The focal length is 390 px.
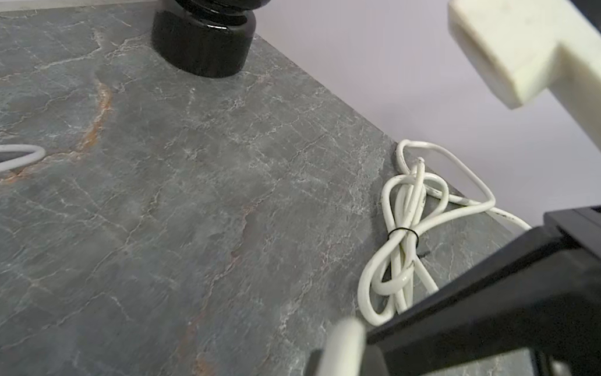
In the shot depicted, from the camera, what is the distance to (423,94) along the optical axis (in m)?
0.457

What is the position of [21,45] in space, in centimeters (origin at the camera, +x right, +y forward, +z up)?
(-21.3, 31.1, 10.4)

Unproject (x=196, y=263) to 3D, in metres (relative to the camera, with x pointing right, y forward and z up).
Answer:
(-0.061, 0.246, -0.041)

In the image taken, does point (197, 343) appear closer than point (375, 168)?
Yes

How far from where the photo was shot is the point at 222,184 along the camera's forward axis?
29.6cm

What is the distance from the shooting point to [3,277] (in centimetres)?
20.4

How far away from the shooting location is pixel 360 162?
0.384 metres

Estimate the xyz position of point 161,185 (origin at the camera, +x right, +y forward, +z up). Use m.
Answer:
(-0.093, 0.274, 0.003)

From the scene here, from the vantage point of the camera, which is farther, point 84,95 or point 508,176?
point 508,176

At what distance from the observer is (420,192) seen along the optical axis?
0.350 m

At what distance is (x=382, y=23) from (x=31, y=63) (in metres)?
0.349

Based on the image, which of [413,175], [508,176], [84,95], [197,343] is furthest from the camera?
[508,176]

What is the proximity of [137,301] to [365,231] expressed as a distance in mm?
173

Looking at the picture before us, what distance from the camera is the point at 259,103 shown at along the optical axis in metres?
0.383

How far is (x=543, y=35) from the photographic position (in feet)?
0.270

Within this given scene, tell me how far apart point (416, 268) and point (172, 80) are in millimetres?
256

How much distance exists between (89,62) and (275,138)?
162 mm

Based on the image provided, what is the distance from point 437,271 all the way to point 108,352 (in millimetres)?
235

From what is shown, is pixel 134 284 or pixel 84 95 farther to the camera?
pixel 84 95

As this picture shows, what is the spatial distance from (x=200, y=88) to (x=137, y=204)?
0.142 meters

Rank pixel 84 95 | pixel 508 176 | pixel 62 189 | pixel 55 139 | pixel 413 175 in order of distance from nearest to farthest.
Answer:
pixel 62 189, pixel 55 139, pixel 84 95, pixel 413 175, pixel 508 176

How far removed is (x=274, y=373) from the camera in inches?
8.72

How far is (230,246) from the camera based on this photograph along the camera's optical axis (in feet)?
0.866
